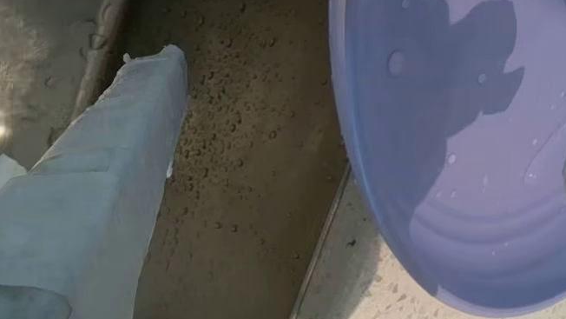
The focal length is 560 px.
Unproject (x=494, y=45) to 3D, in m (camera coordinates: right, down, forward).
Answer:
(0.059, -0.032, 0.150)

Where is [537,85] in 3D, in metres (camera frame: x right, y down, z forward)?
(0.079, -0.023, 0.166)

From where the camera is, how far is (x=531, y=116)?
0.553ft

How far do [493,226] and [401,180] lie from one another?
5.1 centimetres

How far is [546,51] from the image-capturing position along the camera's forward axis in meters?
0.164

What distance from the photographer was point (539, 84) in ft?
0.546

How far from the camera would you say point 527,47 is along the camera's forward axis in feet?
0.521

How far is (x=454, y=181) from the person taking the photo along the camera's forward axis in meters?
0.155

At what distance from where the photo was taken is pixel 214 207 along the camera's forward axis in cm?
24.0

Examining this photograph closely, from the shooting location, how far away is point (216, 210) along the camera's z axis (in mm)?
239

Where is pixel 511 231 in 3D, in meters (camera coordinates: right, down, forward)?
(0.073, 0.023, 0.174)

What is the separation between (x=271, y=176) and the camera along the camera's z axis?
0.705 feet

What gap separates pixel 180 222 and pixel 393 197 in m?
0.147

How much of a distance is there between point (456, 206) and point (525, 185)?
3.4 centimetres

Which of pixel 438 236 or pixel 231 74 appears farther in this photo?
pixel 231 74

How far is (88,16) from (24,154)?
0.279 ft

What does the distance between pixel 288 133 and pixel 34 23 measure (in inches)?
7.08

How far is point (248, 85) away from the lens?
232 millimetres
